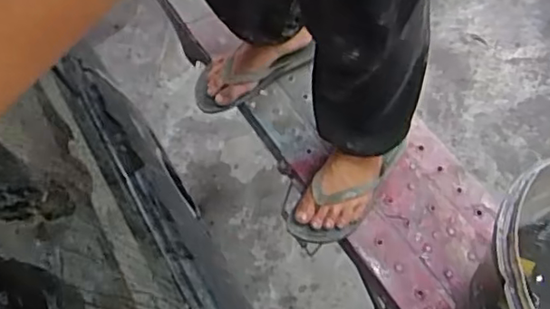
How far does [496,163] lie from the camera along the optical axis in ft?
6.944

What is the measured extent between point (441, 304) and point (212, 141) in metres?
1.358

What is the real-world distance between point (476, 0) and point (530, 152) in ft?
2.608

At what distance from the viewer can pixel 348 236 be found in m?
0.936

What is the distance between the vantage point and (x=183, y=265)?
0.727 meters

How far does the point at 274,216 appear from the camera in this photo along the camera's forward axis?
1966 millimetres

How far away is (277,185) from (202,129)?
339 millimetres

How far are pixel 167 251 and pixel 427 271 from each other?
0.405 m

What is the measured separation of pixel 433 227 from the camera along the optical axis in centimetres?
94.0

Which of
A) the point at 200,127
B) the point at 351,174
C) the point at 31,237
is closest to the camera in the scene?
the point at 31,237

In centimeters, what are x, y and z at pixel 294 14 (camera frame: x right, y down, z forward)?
(3.4, -23.4, 99.7)

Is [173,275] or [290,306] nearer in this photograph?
[173,275]

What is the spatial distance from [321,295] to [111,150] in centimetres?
117.5

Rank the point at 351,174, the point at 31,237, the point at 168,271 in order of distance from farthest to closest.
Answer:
1. the point at 351,174
2. the point at 168,271
3. the point at 31,237

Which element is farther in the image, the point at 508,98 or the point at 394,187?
the point at 508,98

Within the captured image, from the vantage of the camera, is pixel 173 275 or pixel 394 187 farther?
pixel 394 187

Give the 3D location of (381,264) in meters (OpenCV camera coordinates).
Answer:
(0.165, 0.167, 0.912)

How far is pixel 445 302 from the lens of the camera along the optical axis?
0.872 meters

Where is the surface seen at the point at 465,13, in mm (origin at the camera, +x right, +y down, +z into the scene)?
(822, -608, 2507)

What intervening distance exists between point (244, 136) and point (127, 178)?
4.637ft

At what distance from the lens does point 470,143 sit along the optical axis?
2.130m

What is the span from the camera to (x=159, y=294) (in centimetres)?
67.7

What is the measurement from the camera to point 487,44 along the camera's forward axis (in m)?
2.414
